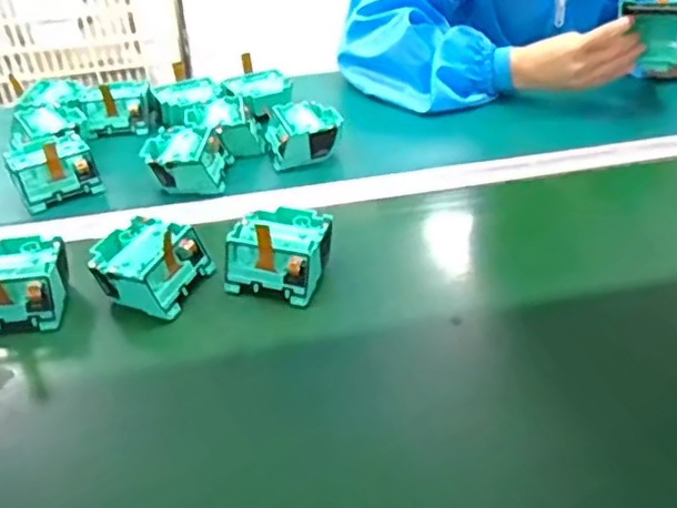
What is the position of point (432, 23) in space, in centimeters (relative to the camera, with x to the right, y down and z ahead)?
(11.5, -28.3, 83.3)

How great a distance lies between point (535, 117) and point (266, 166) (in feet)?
1.148

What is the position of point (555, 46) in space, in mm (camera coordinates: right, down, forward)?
(242, -232, 755)

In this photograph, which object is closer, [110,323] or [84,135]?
[110,323]

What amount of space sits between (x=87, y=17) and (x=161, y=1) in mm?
149

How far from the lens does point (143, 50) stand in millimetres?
1382

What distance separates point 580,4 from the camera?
0.924m

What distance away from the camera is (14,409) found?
0.479m

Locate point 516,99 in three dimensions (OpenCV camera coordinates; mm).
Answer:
(222, -193, 846)

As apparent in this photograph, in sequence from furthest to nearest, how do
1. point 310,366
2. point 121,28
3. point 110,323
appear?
point 121,28 → point 110,323 → point 310,366

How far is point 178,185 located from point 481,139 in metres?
0.413

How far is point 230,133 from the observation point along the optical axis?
71.5 cm

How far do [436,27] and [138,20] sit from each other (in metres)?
0.766

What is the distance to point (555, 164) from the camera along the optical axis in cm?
70.4

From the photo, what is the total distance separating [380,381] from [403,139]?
0.482 metres

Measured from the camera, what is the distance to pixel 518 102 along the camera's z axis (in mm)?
848

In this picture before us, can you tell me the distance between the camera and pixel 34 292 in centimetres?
51.9

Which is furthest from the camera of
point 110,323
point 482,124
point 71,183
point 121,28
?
point 121,28

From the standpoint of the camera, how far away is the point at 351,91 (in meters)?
0.891

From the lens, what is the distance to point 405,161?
2.993 feet

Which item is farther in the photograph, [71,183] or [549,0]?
[549,0]

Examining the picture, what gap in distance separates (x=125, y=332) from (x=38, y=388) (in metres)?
0.073

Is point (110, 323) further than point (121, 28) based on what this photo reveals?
No
